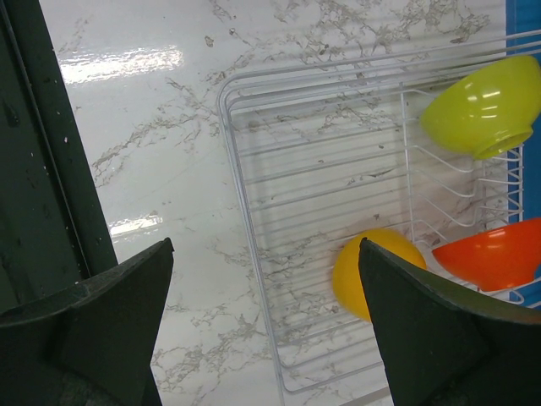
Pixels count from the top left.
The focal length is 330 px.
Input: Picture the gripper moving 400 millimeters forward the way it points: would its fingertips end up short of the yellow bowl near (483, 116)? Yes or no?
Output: No
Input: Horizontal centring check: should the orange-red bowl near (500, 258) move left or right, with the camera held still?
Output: left
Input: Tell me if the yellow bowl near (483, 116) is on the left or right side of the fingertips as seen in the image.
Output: right
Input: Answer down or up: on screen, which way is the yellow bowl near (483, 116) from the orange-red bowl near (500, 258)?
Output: up
